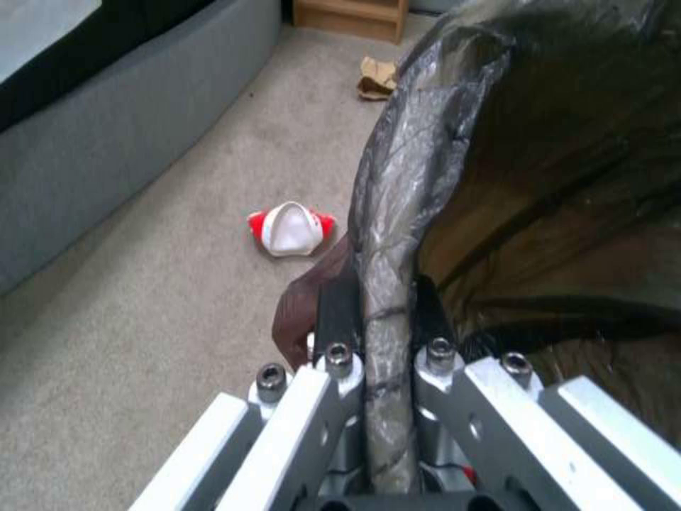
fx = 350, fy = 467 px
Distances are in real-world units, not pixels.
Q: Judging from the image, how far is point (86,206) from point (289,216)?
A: 35.1 cm
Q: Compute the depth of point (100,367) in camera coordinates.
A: 47.4 cm
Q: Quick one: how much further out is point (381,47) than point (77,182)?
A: 66.8 cm
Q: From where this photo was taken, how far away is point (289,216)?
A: 58.8 cm
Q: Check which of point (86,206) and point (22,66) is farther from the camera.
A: Point (86,206)
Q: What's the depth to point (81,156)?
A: 55.9 cm
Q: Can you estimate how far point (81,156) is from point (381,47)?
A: 98.6 cm
